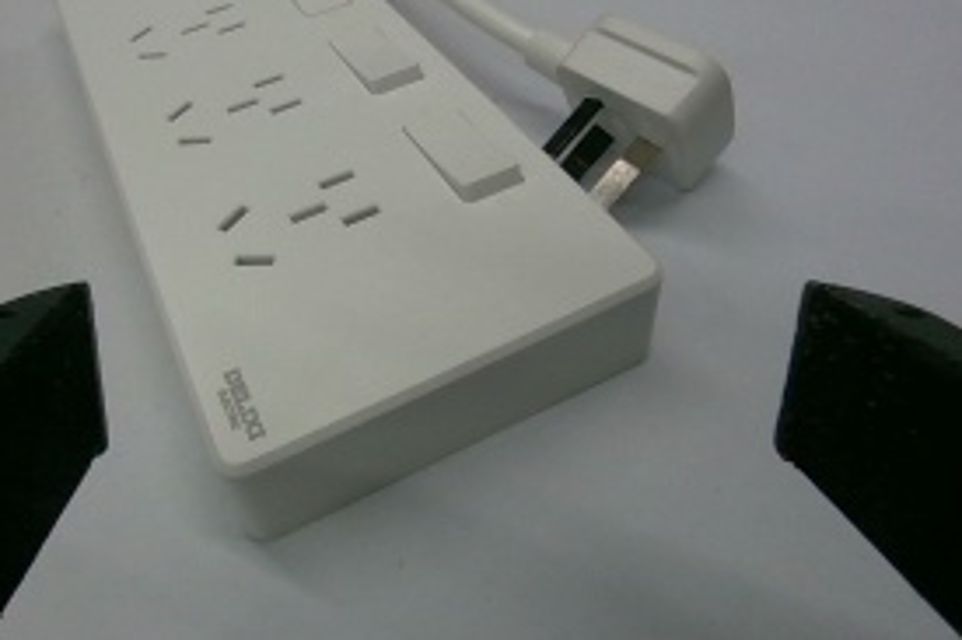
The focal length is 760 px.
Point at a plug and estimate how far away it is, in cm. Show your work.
Position in the image: (655, 82)
Opposite edges: (591, 29), (715, 157)
Size in the image = sqrt((715 - 591)**2 + (157 - 29)**2) = 178 px
True size ~ 4.0 cm
Depth = focal length * true size / size in the image = 760 * 4.0 / 178 = 17.1 cm
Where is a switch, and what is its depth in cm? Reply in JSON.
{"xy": [477, 166], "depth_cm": 15.5}
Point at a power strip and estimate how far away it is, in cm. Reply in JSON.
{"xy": [404, 288], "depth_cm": 13.9}
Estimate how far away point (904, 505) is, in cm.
7.9
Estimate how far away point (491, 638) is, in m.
0.12
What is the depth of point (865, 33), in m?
0.22
